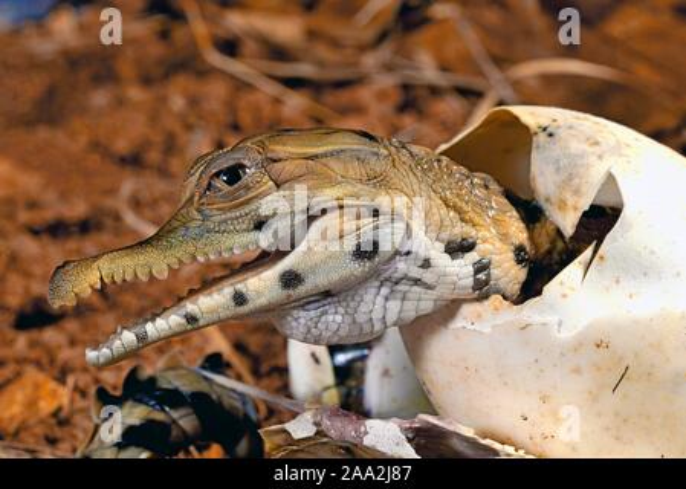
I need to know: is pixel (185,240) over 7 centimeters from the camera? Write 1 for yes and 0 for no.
1
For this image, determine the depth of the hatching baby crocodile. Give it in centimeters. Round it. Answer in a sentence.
The hatching baby crocodile lies at roughly 17 centimeters from the camera.
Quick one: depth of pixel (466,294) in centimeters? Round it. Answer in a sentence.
The image puts pixel (466,294) at a depth of 18 centimeters.
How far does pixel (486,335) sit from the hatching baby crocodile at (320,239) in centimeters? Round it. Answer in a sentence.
The estimated distance from pixel (486,335) to the hatching baby crocodile at (320,239) is 2 centimeters.
